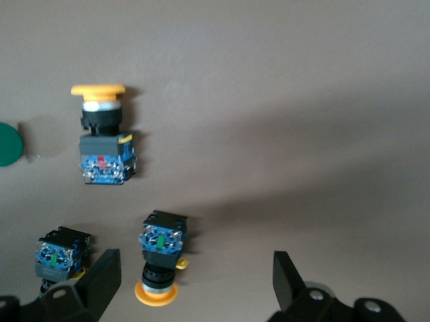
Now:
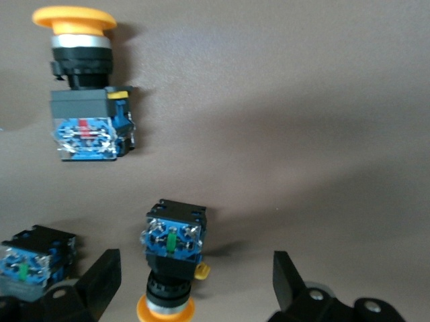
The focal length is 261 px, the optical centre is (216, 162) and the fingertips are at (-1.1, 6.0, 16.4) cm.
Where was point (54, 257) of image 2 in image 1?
[75, 251]
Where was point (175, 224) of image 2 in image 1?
[163, 229]
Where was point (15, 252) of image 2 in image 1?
[48, 246]
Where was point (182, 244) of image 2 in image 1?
[168, 244]
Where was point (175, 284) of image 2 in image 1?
[162, 271]
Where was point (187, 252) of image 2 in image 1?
[171, 249]
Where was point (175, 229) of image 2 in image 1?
[163, 232]
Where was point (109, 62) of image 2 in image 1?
[120, 117]
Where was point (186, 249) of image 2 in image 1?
[170, 247]
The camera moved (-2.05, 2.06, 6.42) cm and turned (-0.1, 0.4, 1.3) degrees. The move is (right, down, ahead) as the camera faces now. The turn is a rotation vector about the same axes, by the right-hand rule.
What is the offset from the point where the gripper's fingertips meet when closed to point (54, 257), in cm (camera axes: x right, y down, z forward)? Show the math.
Same point in image 1: (75, 251)
Lens distortion: small
With the camera's turn undone = (75, 251) rotated by (0.1, -0.4, -1.3) degrees = (75, 254)
Disparity in x = 75 - 54 = 21 px
Pixels from centre = 75 - 216 = -141 px
Depth = (focal length * move right - pixels from centre * move ahead) / disparity = (261 * (-2.05) - (-141) * 6.42) / 21 = (-535.05 - (-905.22)) / 21 = 370.17 / 21 = 17.6 cm
Right of the camera: about -11.1 cm
Down from the camera: about 6.6 cm
Offset = (right, down, depth) - fingertips = (-11.1, 6.6, 17.6) - (-1.1, 6.0, 16.4) = (-10.0, 0.6, 1.2) cm
Between the fingers? no
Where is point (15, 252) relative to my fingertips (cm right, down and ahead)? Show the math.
Same point in image 1: (48, 246)
Lens distortion: small
With the camera's turn undone = (48, 246) rotated by (0.1, -0.4, -1.3) degrees = (47, 250)
Disparity in x = 47 - 15 = 32 px
Pixels from centre = 47 - 216 = -169 px
Depth = (focal length * move right - pixels from centre * move ahead) / disparity = (261 * (-2.05) - (-169) * 6.42) / 32 = (-535.05 - (-1084.98)) / 32 = 549.93 / 32 = 17.2 cm
Right of the camera: about -13.5 cm
Down from the camera: about 6.1 cm
Offset = (right, down, depth) - fingertips = (-13.5, 6.1, 17.2) - (-1.1, 6.0, 16.4) = (-12.4, 0.1, 0.8) cm
Between the fingers? no
